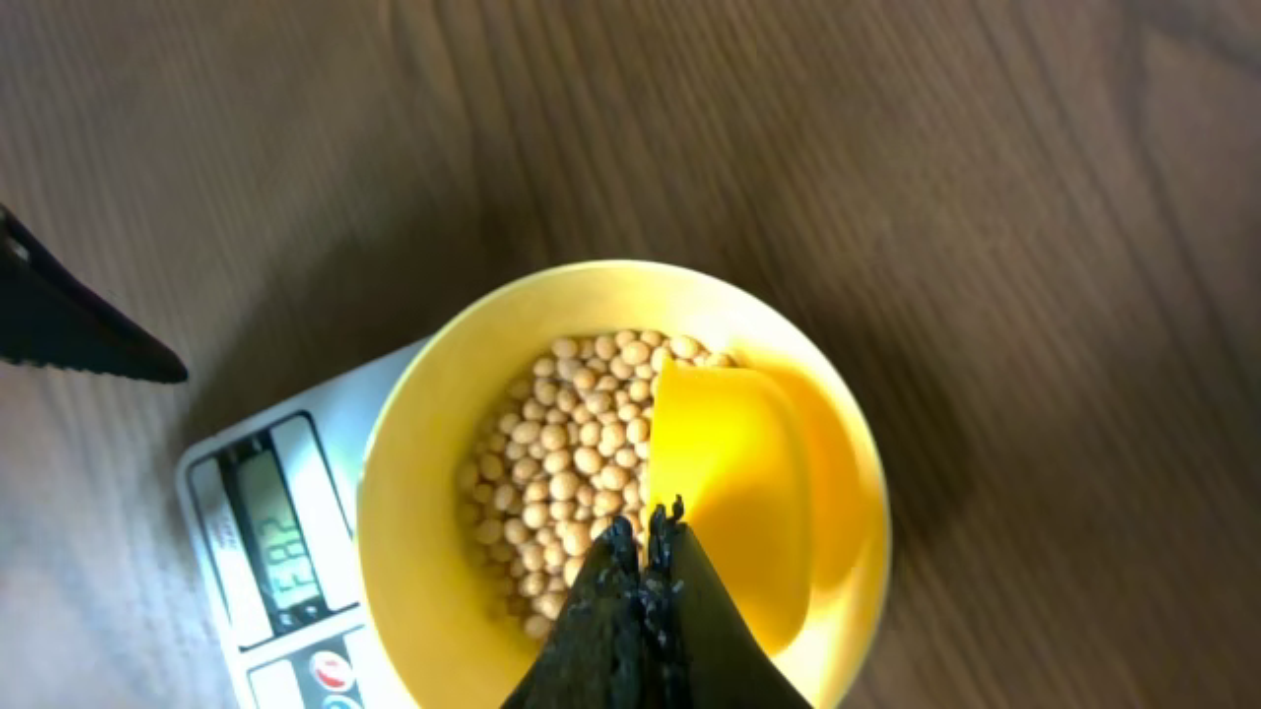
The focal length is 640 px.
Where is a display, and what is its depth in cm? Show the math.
Pixel: (290, 589)
Edges: (249, 459), (297, 603)
Size in the image = √((297 − 249)² + (603 − 459)²) = 152 px
Real size ≈ 5.2 cm
Depth = focal length × real size ÷ size in the image = 640 × 5.2 ÷ 152 = 21.9 cm
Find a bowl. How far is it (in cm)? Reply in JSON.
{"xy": [462, 652], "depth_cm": 16.4}
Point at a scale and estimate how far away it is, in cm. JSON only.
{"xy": [268, 473], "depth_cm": 22.0}
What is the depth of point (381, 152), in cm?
25.2
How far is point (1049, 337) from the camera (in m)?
0.22
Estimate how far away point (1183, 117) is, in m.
0.23
